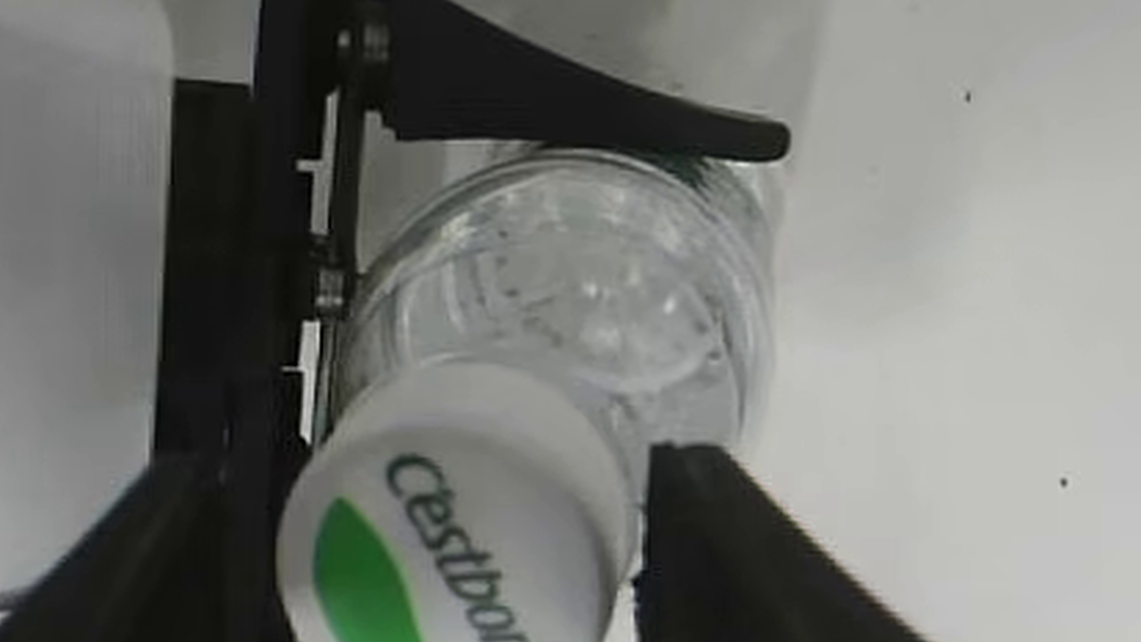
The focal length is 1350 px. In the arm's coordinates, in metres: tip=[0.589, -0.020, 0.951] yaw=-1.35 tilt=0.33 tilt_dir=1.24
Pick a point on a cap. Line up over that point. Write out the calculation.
Cap: at (458, 580)
Going straight down, the gripper lands at: (435, 548)
Error right in the image ≈ 0.004 m
Error up in the image ≈ 0.000 m
Image right, in the arm's axes = (cos(yaw), sin(yaw)) = (cos(-1.35), sin(-1.35)) = (0.219, -0.976)
Image up, in the arm's axes = (-sin(yaw), cos(yaw)) = (0.976, 0.219)
Move = error right × image right + error up × image up = 0.004 × (0.219, -0.976) + 0.000 × (0.976, 0.219) = (0.001, -0.004) m
New position = tip + move = (0.589, -0.020) + (0.001, -0.004) = (0.590, -0.024) m
Length of the move = √(0.001² + (-0.004)²) = 0.004 m
Lined up to begin with (within 0.02 m)? 0.004 < 0.02, so yes
